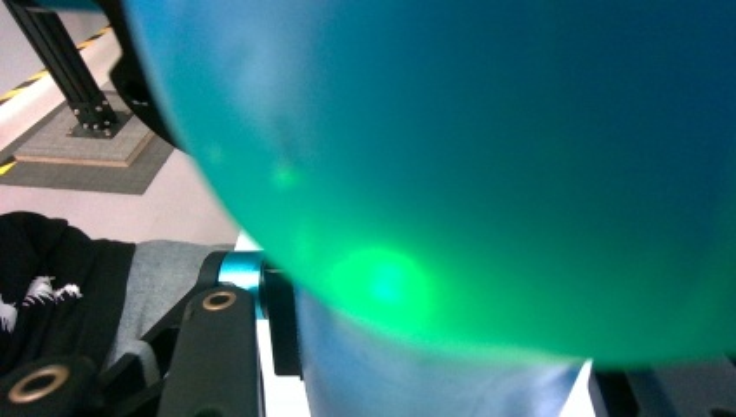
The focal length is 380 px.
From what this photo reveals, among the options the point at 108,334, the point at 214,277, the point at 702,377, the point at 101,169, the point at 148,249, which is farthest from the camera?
the point at 101,169

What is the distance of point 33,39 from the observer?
54.08 inches

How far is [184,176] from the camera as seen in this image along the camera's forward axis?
1.339 metres

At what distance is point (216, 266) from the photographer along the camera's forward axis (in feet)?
0.300

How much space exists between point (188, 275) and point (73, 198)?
1.238m

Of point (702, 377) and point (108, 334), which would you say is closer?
point (702, 377)

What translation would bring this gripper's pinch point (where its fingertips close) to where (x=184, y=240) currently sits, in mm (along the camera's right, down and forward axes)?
(-558, 92, 1020)

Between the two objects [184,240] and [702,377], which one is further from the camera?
[184,240]

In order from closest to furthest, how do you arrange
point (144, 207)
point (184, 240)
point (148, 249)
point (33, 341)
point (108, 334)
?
point (33, 341), point (108, 334), point (148, 249), point (184, 240), point (144, 207)

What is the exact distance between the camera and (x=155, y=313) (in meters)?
0.320

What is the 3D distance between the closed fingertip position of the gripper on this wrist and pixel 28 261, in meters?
0.347

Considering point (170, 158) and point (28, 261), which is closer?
point (28, 261)

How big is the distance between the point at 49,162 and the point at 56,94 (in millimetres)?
462

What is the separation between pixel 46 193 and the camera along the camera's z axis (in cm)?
128.1

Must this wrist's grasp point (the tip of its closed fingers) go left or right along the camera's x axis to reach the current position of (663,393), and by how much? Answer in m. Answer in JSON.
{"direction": "right", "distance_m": 0.038}

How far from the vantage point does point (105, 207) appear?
123.5 centimetres

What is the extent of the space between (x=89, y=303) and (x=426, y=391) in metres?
0.341

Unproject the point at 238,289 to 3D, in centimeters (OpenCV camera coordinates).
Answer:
(-2.8, 1.7, 8.1)

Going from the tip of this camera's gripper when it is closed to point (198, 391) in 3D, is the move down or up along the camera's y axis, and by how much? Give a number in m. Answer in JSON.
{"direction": "down", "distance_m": 0.020}

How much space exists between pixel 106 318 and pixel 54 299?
41 mm

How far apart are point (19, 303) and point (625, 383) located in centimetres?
37.8

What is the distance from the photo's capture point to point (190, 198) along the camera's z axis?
4.129 ft

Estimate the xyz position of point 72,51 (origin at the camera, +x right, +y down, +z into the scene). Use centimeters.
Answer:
(-115.4, -61.2, 146.3)

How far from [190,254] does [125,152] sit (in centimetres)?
133.5

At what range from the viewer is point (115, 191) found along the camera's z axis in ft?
4.224

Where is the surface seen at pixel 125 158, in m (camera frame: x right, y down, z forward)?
(-0.909, -0.184, 1.411)

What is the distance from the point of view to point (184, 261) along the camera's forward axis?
35.9 centimetres
